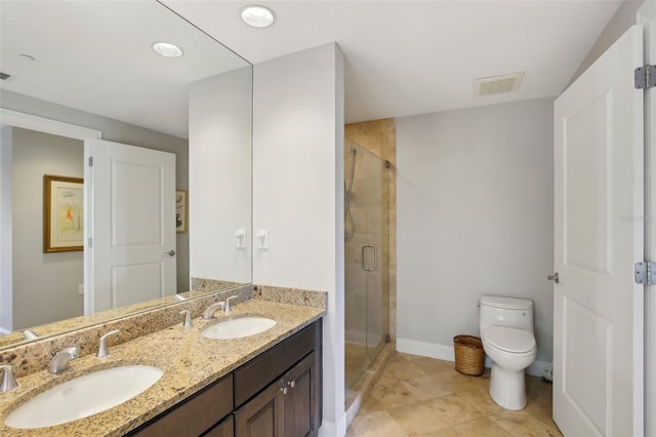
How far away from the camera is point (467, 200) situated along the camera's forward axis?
2.82 m

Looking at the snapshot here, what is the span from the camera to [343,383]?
1.91 meters

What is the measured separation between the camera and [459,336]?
2766 millimetres

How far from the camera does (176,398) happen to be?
88 centimetres

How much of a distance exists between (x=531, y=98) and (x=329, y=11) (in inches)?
83.2

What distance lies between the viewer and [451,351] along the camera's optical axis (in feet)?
9.33

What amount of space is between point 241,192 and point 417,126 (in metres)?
1.96

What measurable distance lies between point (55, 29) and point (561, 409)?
3.36 metres

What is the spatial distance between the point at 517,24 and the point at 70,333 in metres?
2.55

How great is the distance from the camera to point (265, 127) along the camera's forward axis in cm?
193

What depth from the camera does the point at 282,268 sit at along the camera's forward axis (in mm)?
1875

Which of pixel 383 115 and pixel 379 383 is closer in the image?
pixel 379 383

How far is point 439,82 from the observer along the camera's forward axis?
2266mm

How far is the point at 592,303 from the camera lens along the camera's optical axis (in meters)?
1.51

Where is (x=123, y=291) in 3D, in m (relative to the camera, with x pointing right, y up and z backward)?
(-0.95, -0.34, -1.36)

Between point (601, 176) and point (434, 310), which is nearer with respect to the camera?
point (601, 176)

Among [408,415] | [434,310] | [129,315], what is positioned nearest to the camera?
[129,315]

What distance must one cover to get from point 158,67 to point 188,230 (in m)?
0.95

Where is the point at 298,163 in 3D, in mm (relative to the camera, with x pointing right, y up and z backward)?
(-181, 339, -1815)

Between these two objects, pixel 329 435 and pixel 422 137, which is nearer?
pixel 329 435

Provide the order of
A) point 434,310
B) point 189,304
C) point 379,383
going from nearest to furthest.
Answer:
point 189,304
point 379,383
point 434,310

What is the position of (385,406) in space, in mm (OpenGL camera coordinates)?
(422, -1371, -2139)

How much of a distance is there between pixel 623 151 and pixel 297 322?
170 cm
